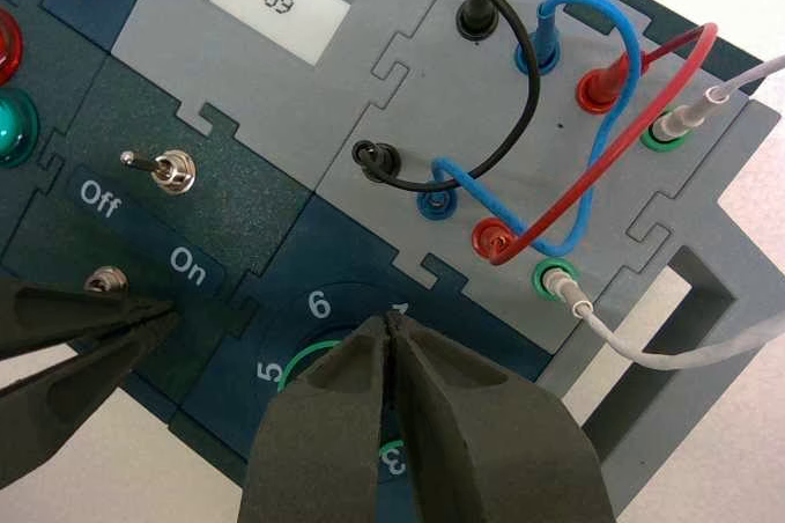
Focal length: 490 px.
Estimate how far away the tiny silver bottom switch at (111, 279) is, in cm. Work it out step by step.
Physical span ≈ 1.6 cm
Edge pixels: (86, 279), (127, 279)
Apparent span = 127 - 86 = 41 px
Depth = focal length × physical span / apparent span = 490 × 1.6 / 41 = 19.1 cm
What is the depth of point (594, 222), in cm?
15.8
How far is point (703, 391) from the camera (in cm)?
15.3
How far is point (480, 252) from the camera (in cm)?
16.4
